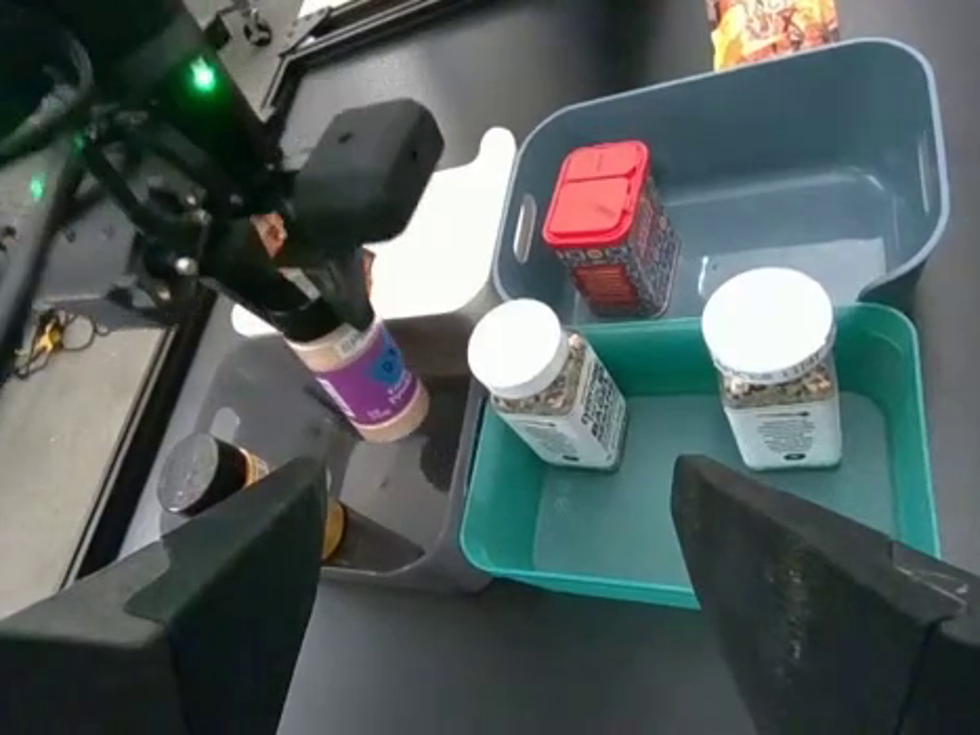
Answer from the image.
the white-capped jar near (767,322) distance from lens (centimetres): 25.3
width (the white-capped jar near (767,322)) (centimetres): 3.9
